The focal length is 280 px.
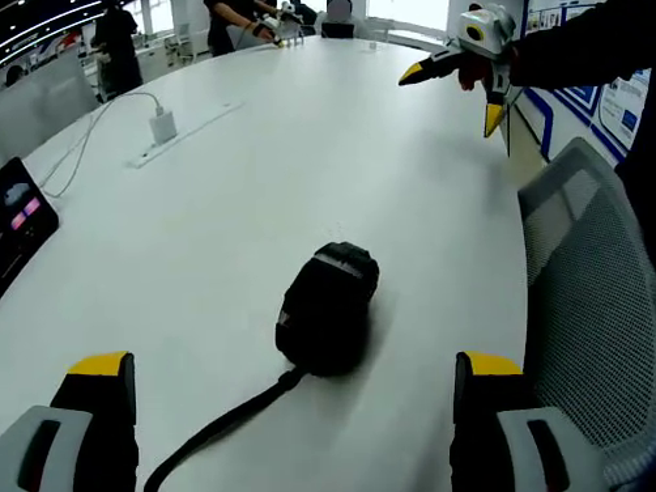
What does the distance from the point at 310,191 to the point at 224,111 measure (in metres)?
0.352

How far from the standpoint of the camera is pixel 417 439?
16.8 centimetres

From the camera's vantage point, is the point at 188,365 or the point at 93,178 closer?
the point at 188,365

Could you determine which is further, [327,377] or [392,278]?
[392,278]

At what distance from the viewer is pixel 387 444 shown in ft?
0.541

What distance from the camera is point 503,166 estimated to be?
442mm

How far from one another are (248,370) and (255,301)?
0.066 m

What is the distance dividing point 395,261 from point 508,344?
6.11 inches

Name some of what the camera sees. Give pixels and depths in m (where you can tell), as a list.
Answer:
- tape measure (327, 308): 0.153 m
- mesh chair (599, 291)

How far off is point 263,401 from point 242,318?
0.079m

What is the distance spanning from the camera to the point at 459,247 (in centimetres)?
30.3

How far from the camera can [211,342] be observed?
0.693 feet

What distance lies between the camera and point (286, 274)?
266 millimetres

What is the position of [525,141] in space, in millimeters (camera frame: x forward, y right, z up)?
(2352, 2252, 1101)

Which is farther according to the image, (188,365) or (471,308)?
(471,308)

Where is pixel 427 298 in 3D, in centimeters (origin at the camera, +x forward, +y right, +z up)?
(25.7, 9.9, -5.3)

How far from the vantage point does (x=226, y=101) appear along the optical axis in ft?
1.887

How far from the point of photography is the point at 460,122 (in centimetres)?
57.1
